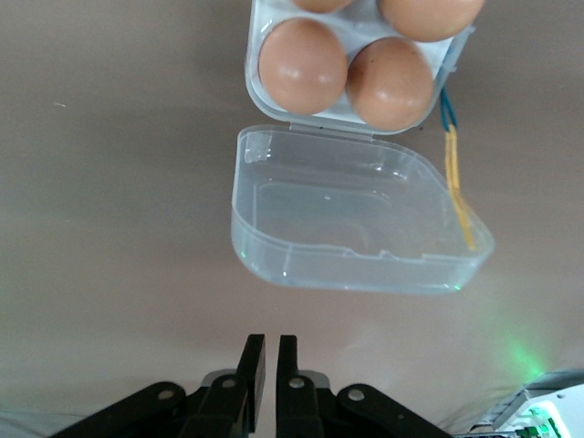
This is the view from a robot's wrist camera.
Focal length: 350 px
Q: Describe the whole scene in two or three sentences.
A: An open plastic container with brown eggs in one half sits on a smooth, brownish-grey surface, its clear half empty and a blue and yellow cord at its right side. Black gripper jaws reach in from the bottom edge. At the lower right, part of a white device glows green and casts a green patch of light on the surface.
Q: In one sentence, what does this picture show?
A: A black gripper points towards an open plastic container holding brown eggs on a smooth surface.
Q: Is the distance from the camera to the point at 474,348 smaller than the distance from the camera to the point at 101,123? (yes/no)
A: No
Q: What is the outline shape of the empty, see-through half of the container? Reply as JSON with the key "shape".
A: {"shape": "rounded rectangle"}
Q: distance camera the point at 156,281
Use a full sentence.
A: Along the camera's viewing axis, the point at 156,281 is 321 mm out.
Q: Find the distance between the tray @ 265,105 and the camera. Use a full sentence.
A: The tray @ 265,105 sits 182 mm from the camera.
